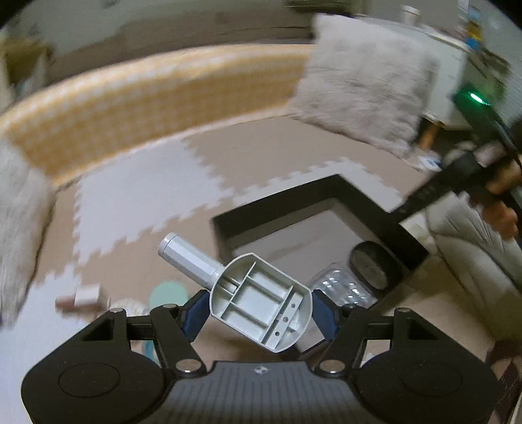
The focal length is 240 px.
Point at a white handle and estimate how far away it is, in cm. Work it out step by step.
Position in the image: (178, 252)
Edges: (182, 272), (197, 249)
Size in the image = sqrt((197 - 182)^2 + (272 - 249)^2) = 27 px
True size ≈ 1.7 cm
Depth = focal length * true size / size in the image = 240 * 1.7 / 27 = 15.1 cm
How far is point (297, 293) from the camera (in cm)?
14.0
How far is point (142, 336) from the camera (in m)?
0.09
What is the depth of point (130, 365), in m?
0.06
